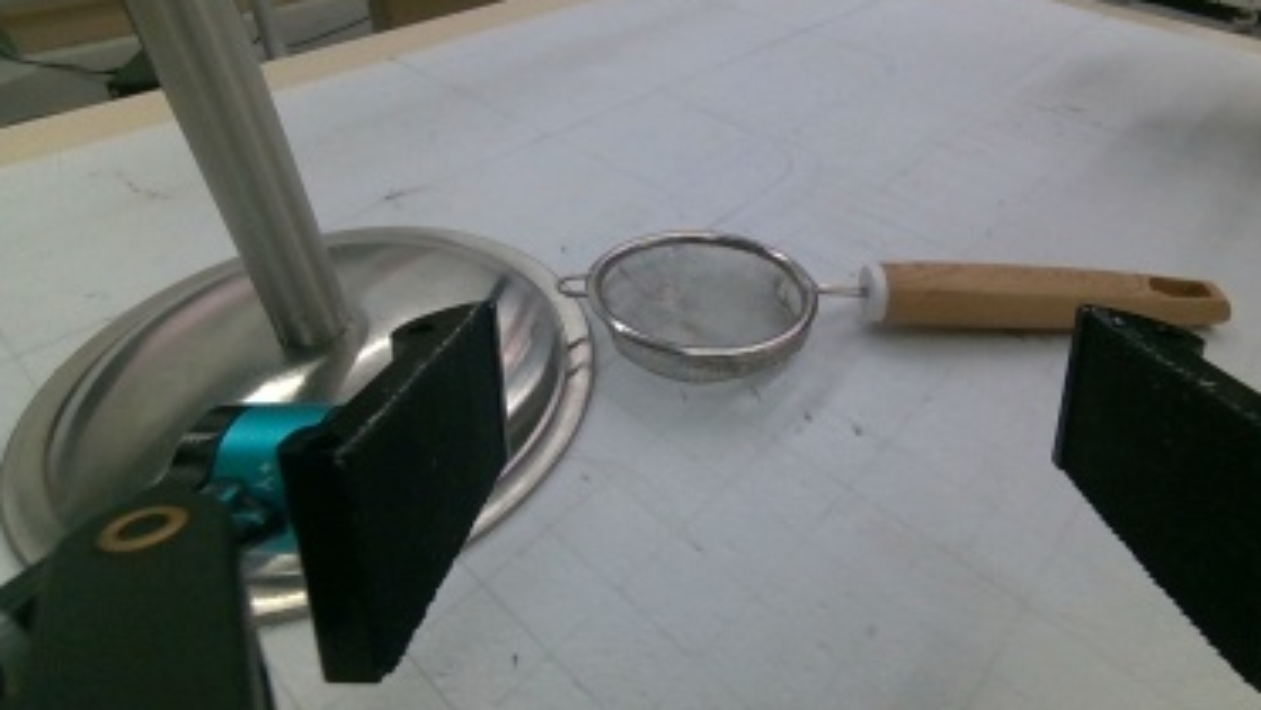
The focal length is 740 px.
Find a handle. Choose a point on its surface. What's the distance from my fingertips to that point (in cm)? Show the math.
Where the fingertips would meet: at (773, 356), depth ≈ 11.4 cm
Handle: at (928, 295), depth ≈ 22.8 cm
Forward = object depth - fingertip depth = 22.8 - 11.4 = 11.4 cm
Right of the fingertips ≈ 5.8 cm
Down from the fingertips ≈ -1.1 cm
Straight-line distance = sqrt(forward^2 + right^2 + down^2) = sqrt(11.4^2 + 5.8^2 + (-1.1)^2) = 12.8 cm
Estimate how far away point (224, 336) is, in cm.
20.4
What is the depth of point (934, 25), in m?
0.478
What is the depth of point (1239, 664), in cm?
6.8
